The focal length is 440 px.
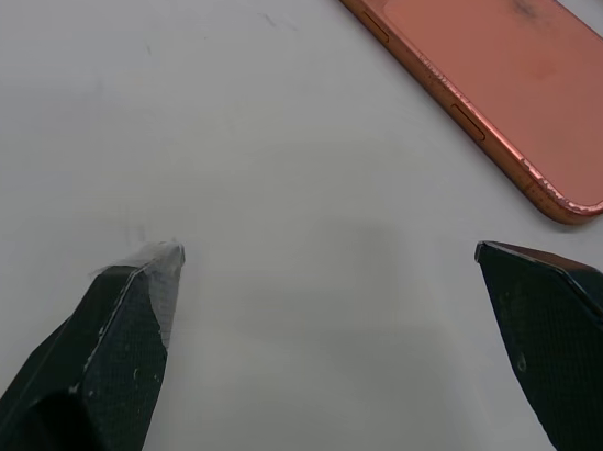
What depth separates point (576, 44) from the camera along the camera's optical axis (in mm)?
187

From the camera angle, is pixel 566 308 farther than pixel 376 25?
No

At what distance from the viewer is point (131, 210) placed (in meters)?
0.13

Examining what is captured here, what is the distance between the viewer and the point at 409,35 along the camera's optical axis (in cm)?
17.8

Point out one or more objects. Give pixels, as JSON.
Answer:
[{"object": "phone", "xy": [493, 59]}]

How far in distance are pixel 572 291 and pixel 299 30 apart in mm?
150

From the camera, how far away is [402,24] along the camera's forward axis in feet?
0.59

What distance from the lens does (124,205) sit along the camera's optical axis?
13.3 cm

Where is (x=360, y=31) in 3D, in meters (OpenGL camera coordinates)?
(0.025, 0.082, -0.183)

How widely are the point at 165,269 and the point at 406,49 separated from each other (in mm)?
137

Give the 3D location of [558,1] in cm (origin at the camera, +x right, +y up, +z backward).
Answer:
(11.7, 10.3, -20.1)

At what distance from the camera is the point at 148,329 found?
2.99 inches

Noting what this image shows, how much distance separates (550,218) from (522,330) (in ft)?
0.27

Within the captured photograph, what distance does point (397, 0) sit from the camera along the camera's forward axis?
0.19m

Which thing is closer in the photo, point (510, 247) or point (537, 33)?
point (510, 247)

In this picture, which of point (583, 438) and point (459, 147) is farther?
point (459, 147)

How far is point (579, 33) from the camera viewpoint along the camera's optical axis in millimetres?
190
